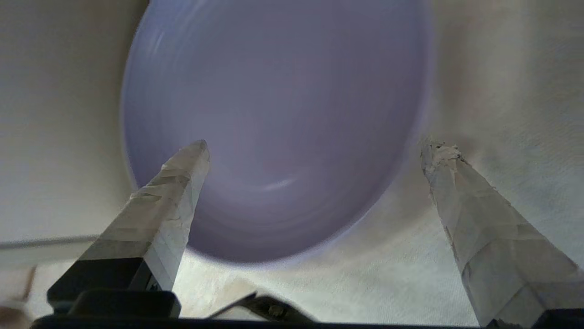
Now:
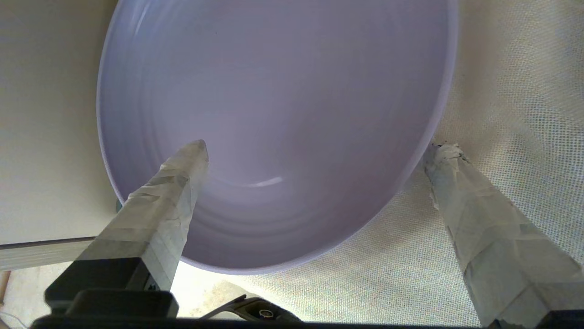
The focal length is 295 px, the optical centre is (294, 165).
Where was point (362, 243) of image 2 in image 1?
[354, 241]
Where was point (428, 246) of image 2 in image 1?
[413, 244]
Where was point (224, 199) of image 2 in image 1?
[232, 200]
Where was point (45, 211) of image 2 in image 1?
[74, 209]
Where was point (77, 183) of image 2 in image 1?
[101, 184]
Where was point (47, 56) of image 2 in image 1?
[78, 71]
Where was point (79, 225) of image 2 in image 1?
[102, 222]
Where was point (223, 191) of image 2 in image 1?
[232, 193]
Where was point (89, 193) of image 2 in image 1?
[112, 193]
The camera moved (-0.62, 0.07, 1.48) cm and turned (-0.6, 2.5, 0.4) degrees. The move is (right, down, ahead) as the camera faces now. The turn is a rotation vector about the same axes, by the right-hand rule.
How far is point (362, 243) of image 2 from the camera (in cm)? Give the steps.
In image 1: (354, 241)
Lens distortion: small
Corrected for the turn = (354, 241) rotated by (0.6, -2.5, -0.4) degrees = (341, 237)
Parallax in x = 341 − 362 = -21 px
Pixels from centre = 341 − 294 = 47 px
Depth = (focal length × move right − pixels from centre × move ahead) / parallax = (295 × (-0.62) − 47 × 1.48) / (-21) = (-182.9 − 69.56) / (-21) = -252.46 / (-21) = 12.0 cm
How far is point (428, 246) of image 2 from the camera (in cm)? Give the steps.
In image 1: (413, 244)
Lens distortion: small
Corrected for the turn = (413, 244) rotated by (0.6, -2.5, -0.4) degrees = (399, 239)
Parallax in x = 399 − 428 = -29 px
Pixels from centre = 399 − 294 = 105 px
Depth = (focal length × move right − pixels from centre × move ahead) / parallax = (295 × (-0.62) − 105 × 1.48) / (-29) = (-182.9 − 155.4) / (-29) = -338.3 / (-29) = 11.7 cm
